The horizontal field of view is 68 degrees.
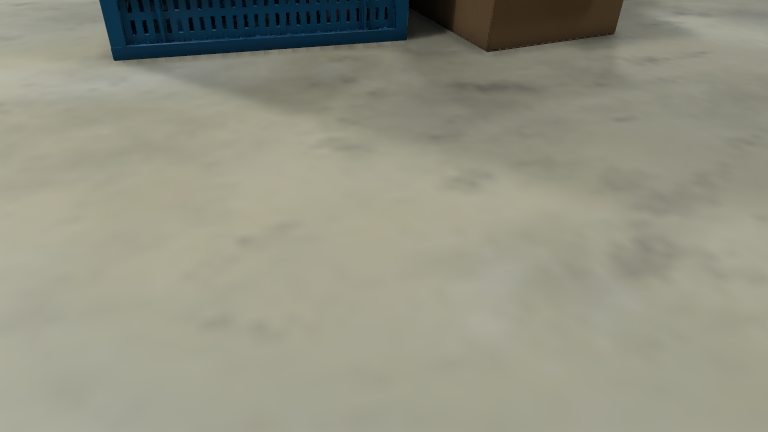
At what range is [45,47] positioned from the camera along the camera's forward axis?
3.752 feet

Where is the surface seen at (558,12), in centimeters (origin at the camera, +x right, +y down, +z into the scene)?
(37.8, -44.1, 123.1)

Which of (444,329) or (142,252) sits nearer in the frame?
(444,329)

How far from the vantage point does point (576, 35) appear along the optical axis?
4.227 feet

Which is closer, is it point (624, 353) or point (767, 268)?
point (624, 353)

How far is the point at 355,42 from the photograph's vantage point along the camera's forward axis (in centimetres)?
121.9

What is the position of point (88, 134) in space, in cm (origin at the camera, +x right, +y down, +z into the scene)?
(-44.2, -12.2, 85.0)

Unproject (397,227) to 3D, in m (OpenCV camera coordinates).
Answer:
(0.016, 0.014, 0.684)

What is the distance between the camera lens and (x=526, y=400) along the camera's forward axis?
0.486 metres

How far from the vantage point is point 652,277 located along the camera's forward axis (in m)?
0.624

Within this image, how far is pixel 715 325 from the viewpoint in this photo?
0.567 meters

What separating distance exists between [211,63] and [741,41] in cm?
119.5

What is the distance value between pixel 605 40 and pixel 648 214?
2.360ft

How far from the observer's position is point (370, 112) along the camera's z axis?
37.20 inches

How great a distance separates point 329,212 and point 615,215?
361 mm

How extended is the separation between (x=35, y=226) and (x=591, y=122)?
32.17 inches

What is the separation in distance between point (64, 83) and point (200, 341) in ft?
2.319

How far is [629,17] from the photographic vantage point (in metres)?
1.460

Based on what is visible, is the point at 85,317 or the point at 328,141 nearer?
the point at 85,317

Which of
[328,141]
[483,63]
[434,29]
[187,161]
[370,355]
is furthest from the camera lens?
[434,29]

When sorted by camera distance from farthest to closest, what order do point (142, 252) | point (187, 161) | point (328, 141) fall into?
1. point (328, 141)
2. point (187, 161)
3. point (142, 252)

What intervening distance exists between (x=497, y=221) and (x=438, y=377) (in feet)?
0.844

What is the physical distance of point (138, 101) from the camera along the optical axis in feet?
3.117
